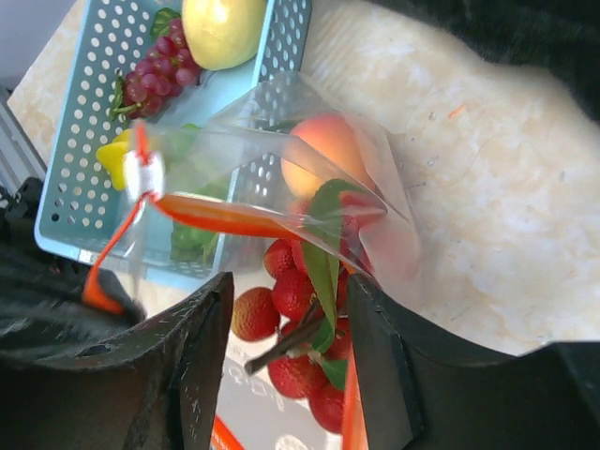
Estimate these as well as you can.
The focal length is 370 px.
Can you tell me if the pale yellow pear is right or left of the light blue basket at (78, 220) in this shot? right
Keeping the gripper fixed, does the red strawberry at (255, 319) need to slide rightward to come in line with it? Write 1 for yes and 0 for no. 1
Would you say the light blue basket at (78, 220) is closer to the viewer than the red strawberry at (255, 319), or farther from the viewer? farther
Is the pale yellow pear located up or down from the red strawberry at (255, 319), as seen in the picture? up
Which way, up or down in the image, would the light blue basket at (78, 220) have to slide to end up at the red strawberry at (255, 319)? down
